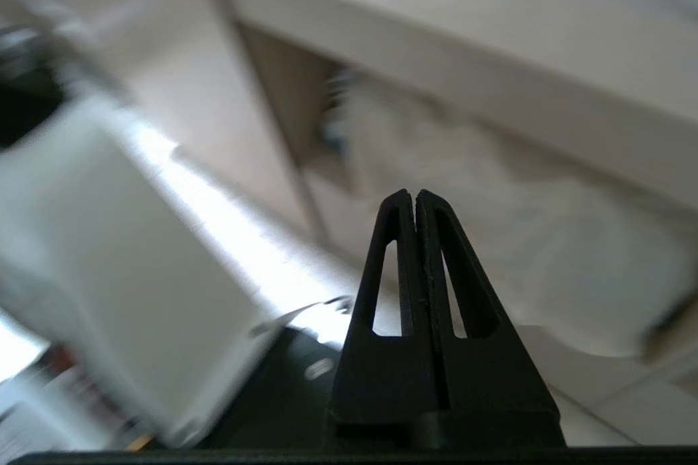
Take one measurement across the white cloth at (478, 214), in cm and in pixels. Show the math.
True span ≈ 64.8 cm
Opposite edges: (347, 159), (685, 301)
Span in the image = sqrt((685 - 347)^2 + (301 - 159)^2) = 367 px
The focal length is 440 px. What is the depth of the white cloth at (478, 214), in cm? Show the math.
Distance = focal length * true span / span in the image = 440 * 64.8 / 367 = 77.7 cm
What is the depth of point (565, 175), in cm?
67.5
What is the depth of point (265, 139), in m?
0.950
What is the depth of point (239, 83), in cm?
82.4
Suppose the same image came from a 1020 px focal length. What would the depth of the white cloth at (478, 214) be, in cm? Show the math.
Distance = focal length * true span / span in the image = 1020 * 64.8 / 367 = 180.1 cm
